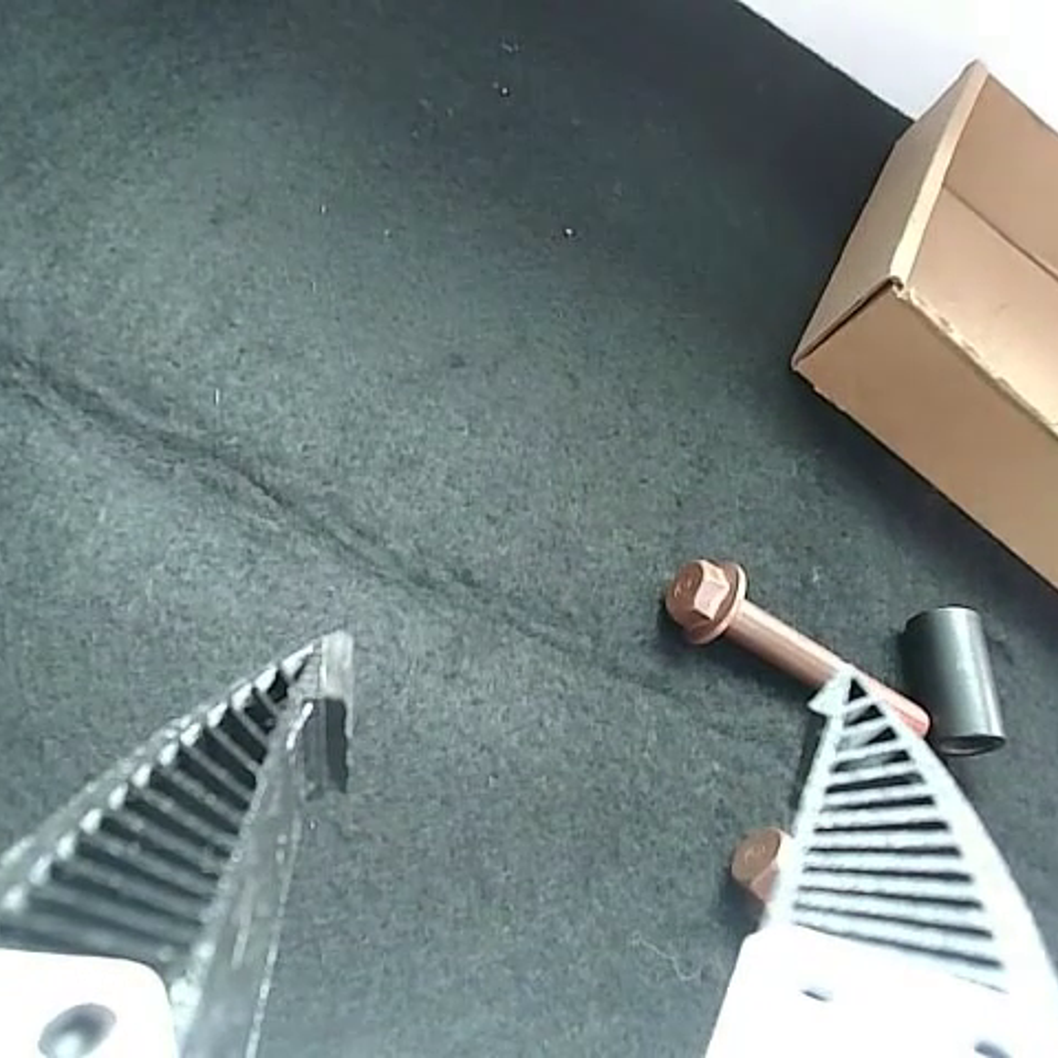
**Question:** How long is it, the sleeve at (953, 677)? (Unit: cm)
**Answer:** 4.3 centimetres.

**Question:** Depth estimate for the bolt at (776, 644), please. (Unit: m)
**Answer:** 0.275 metres.

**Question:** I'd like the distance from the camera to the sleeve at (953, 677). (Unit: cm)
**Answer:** 29.2 centimetres.

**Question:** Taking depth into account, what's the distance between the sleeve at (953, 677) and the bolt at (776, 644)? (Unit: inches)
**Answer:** 2.4 inches.

